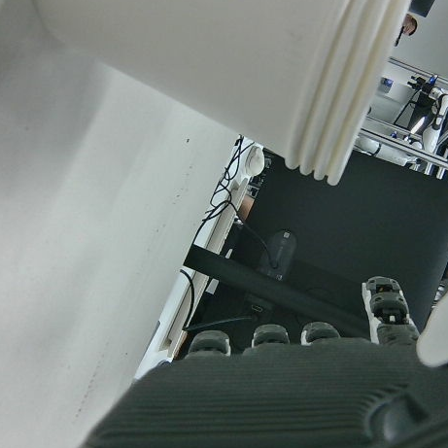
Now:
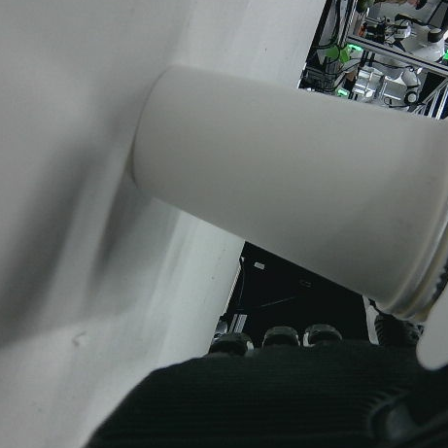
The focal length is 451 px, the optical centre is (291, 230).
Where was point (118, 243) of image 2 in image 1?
[19, 69]
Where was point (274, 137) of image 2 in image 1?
out of view
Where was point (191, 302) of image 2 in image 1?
[119, 257]
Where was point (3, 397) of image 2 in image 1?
out of view
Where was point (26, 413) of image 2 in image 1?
out of view
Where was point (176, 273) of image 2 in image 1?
[98, 192]
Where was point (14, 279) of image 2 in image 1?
out of view
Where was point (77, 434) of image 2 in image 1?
out of view
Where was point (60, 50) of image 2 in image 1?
out of view
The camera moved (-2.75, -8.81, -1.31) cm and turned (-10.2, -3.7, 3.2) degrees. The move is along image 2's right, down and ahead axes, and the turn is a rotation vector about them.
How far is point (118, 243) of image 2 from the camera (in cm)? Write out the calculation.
Same point in image 1: (19, 69)
Lens distortion: small
Corrected for the turn = (19, 69) rotated by (10.2, 3.7, -3.2) degrees = (27, -4)
Shift in y = -4 - 243 = -247 px
Pixels from centre = -4 - 230 = -234 px
Depth = (focal length * move down - pixels from centre * move ahead) / shift = (451 * (-8.81) - (-234) * (-1.31)) / (-247) = (-3973.31 - 306.54) / (-247) = -4279.85 / (-247) = 17.3 cm
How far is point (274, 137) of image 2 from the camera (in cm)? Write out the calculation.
Same point in image 1: out of view, so can't triangulate
Estimated depth ≈ 14.3 cm
